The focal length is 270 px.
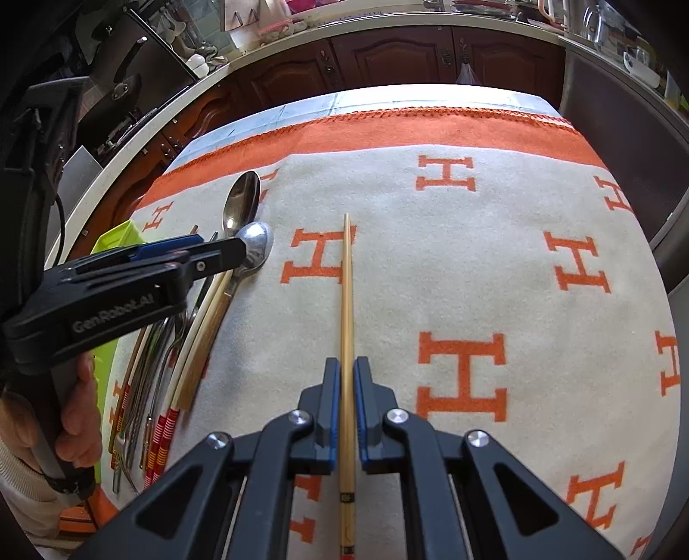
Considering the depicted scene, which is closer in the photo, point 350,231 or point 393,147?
point 350,231

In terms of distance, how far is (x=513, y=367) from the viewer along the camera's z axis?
108mm

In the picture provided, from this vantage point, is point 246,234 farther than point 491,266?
Yes

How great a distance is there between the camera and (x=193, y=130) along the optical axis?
0.539 metres

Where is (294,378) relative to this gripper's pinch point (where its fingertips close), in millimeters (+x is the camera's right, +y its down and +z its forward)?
(-29, 7, 7)

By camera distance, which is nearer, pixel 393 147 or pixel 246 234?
pixel 246 234

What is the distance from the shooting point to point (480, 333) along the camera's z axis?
12.1 cm

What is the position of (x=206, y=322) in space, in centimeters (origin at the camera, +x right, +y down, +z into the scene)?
(-9.5, 1.8, 16.3)

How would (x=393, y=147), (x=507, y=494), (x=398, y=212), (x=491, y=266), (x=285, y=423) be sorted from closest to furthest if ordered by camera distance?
(x=507, y=494)
(x=285, y=423)
(x=491, y=266)
(x=398, y=212)
(x=393, y=147)

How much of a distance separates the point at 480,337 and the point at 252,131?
1.306 ft

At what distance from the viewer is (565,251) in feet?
0.409

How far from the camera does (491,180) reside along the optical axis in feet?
0.539

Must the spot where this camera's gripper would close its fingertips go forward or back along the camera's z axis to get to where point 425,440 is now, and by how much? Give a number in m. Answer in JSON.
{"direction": "back", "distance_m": 0.062}

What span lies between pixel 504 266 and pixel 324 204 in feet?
0.438

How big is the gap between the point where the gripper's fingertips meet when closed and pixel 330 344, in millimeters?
18

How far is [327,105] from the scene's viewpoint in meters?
0.301

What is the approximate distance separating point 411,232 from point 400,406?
104 mm

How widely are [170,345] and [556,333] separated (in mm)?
254

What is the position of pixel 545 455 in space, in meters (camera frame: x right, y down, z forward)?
(0.097, 0.077, 0.082)

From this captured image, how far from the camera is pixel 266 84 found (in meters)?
0.655

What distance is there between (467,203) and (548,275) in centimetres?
7.4

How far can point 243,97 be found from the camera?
687 millimetres

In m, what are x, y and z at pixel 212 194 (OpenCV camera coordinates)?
(-0.148, -0.113, 0.251)

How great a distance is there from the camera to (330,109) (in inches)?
11.48

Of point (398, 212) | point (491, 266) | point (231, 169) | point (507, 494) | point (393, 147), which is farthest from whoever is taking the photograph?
point (231, 169)

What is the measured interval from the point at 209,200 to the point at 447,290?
0.255 m

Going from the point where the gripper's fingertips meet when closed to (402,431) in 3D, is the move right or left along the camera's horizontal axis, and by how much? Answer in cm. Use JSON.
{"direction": "right", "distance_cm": 1.7}
